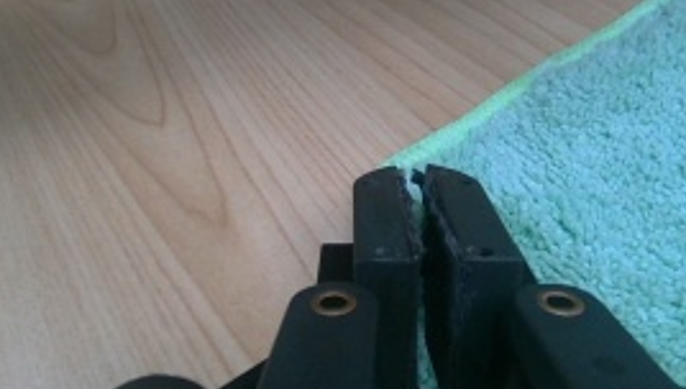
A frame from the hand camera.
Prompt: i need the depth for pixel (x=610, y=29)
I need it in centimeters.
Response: 14.7 cm

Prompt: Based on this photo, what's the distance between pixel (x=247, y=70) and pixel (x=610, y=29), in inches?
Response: 4.0 in

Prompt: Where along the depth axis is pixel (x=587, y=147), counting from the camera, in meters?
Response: 0.127 m

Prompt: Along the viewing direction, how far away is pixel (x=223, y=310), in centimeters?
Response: 12.0 cm

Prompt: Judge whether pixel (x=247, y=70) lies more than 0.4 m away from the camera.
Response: No

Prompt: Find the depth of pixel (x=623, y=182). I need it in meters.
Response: 0.120 m

